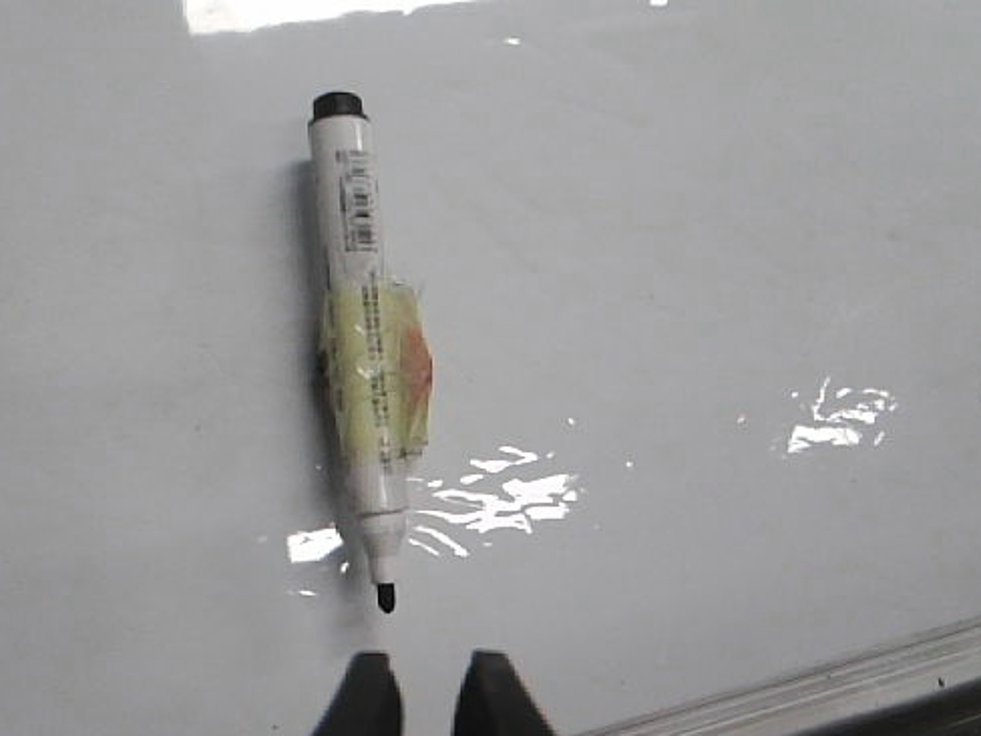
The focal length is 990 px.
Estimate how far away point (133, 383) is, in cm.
25.6
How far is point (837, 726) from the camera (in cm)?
29.4
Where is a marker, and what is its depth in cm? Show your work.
Pixel: (372, 340)
Edge pixels: (330, 93), (405, 527)
Size in the image = sqrt((405 - 330)^2 + (527 - 93)^2) = 440 px
True size ≈ 10.9 cm
Distance from the camera = focal length * true size / size in the image = 990 * 10.9 / 440 = 24.5 cm
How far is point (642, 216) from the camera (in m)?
0.288
